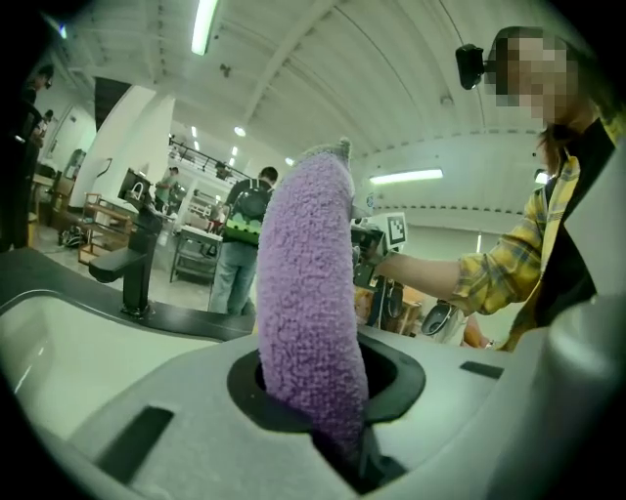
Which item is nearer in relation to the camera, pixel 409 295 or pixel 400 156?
pixel 400 156

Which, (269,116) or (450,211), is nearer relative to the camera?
(269,116)

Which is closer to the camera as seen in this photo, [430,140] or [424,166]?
[430,140]

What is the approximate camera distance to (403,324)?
8.269ft

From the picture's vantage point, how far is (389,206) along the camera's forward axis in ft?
13.381

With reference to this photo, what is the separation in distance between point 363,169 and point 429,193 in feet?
5.244

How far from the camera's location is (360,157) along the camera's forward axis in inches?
99.52

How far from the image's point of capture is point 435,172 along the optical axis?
5.467 ft

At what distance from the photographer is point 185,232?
159.1 centimetres

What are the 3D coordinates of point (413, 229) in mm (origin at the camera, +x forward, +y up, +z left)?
(3749, 601, -2684)

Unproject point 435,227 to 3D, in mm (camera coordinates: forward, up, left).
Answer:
(3284, 612, -3097)

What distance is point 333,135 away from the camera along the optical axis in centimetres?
217.9

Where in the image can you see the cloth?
[308, 302]

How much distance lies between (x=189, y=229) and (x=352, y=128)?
112.67 inches

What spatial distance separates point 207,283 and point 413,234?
15.848 ft

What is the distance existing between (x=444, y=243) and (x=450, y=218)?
0.651 meters

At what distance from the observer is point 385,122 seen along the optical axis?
1.580m

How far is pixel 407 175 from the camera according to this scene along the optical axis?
6.526ft
